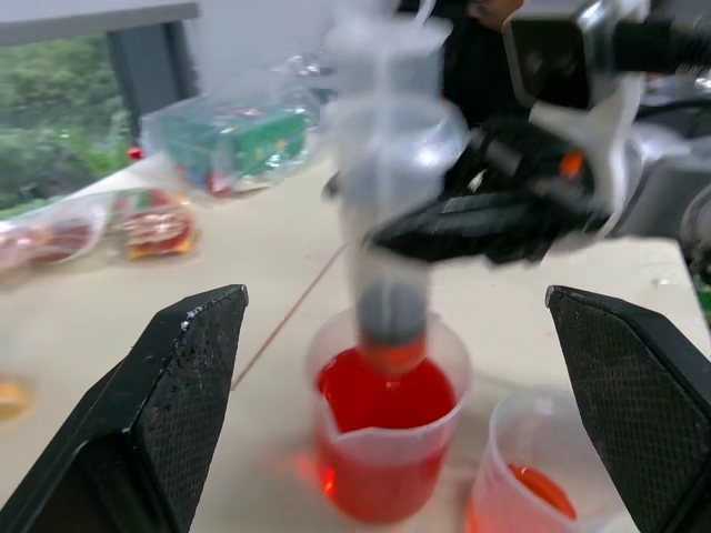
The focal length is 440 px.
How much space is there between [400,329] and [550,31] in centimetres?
12.6

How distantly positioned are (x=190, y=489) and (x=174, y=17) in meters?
0.961

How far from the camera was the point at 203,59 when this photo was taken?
889mm

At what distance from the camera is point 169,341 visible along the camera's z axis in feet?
0.227

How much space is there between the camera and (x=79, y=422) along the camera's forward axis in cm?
5.7

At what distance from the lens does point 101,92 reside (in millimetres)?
971

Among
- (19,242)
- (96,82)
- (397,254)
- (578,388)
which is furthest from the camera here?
(96,82)

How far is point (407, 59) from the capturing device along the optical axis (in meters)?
0.130

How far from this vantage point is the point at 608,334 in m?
0.080

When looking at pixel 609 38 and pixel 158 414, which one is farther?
pixel 609 38

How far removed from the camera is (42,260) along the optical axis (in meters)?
0.439

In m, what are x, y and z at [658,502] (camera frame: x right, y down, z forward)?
(0.046, 0.036, 0.066)

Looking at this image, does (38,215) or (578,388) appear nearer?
(578,388)

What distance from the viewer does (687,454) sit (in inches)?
2.37

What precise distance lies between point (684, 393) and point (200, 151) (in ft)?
1.936

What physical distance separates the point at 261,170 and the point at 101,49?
0.627 meters

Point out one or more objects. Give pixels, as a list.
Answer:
- bright red liquid [383, 405]

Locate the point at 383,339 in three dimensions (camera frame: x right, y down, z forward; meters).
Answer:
(0.011, 0.031, 0.190)
